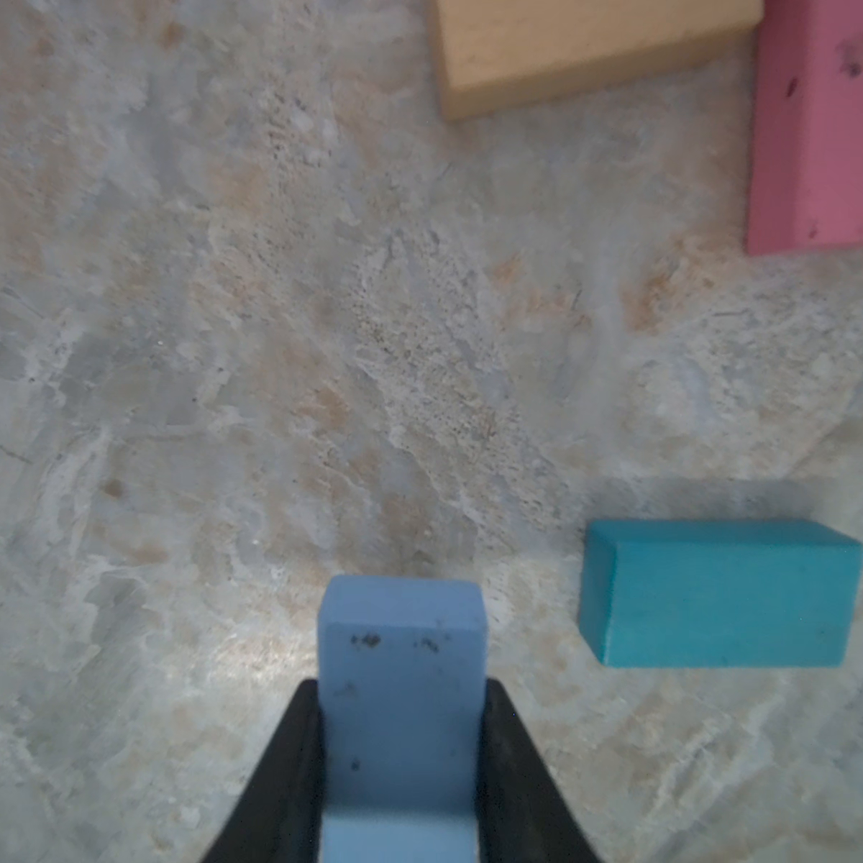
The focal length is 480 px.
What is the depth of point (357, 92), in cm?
10.4
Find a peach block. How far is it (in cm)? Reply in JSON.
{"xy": [582, 52], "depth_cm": 9.2}
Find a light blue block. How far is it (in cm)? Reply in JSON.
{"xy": [402, 649], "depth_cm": 7.9}
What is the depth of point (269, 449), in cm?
11.7
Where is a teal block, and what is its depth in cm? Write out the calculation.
Location: (717, 594)
Opposite edges: (580, 593), (856, 593)
Apparent size = 856 − 580 = 276 px
True size ≈ 6.3 cm
Depth = focal length × true size / apparent size = 480 × 6.3 / 276 = 11.0 cm
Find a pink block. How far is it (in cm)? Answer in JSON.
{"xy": [851, 126], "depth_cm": 9.6}
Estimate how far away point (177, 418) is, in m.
0.115
